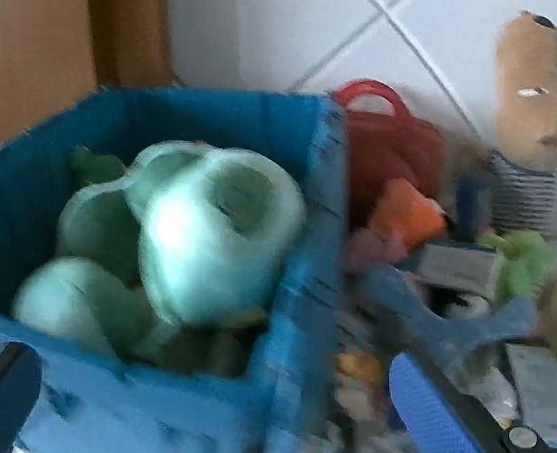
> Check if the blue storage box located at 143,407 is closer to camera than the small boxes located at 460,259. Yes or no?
yes
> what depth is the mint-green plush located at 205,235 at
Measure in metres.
0.240 metres, roughly.
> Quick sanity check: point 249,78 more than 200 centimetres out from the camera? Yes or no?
no
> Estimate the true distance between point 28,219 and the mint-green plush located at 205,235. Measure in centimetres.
Roughly 35.8 centimetres in a straight line.
